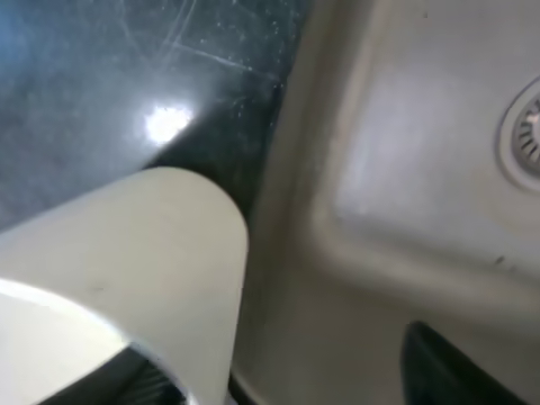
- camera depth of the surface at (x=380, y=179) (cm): 32.1
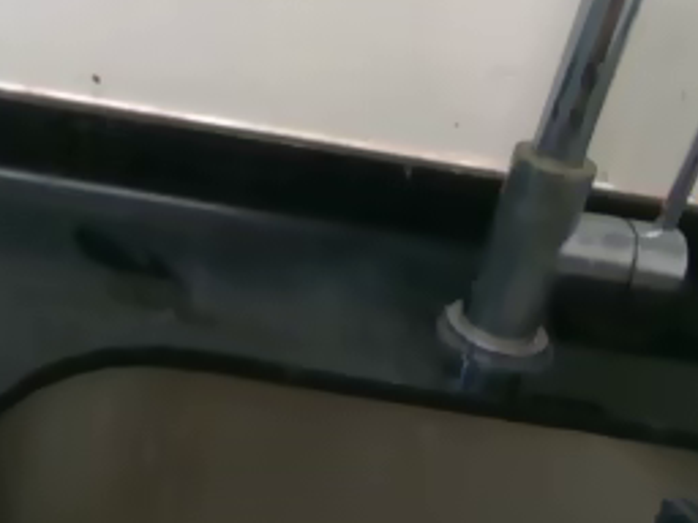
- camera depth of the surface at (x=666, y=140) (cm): 52.1
